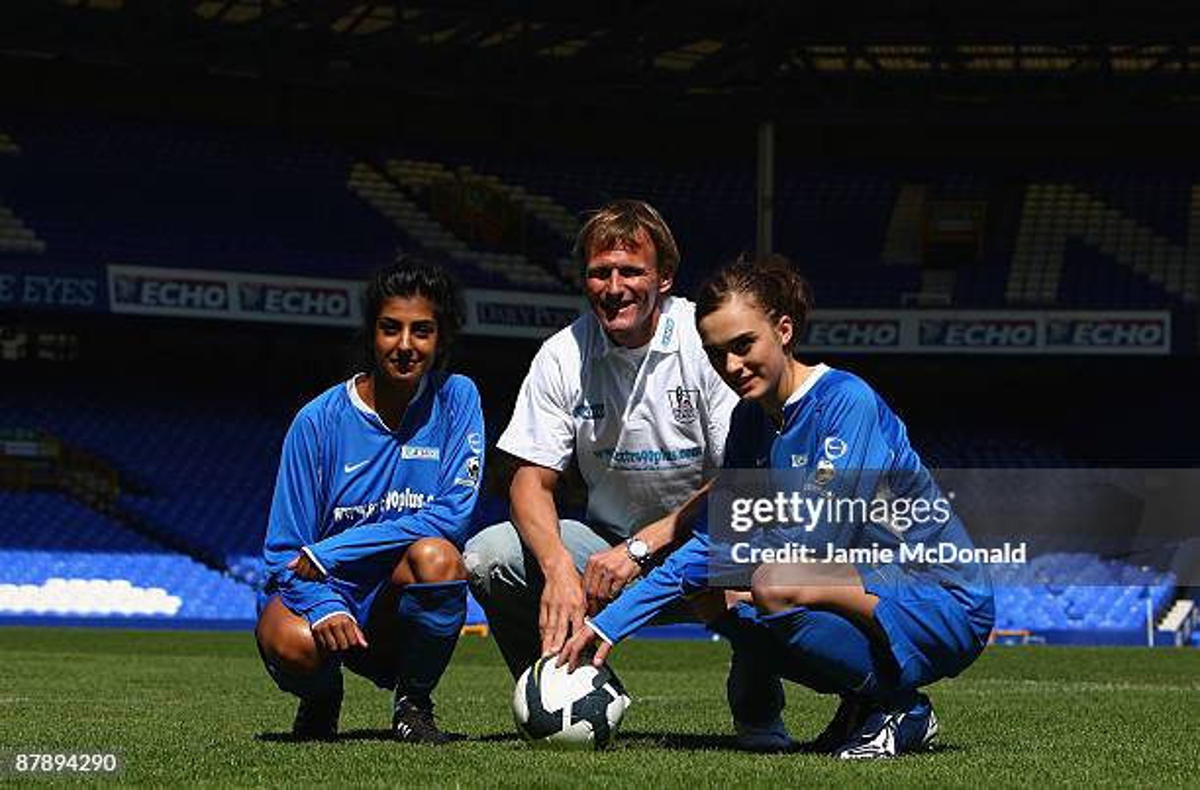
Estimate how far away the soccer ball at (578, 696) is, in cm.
544.5
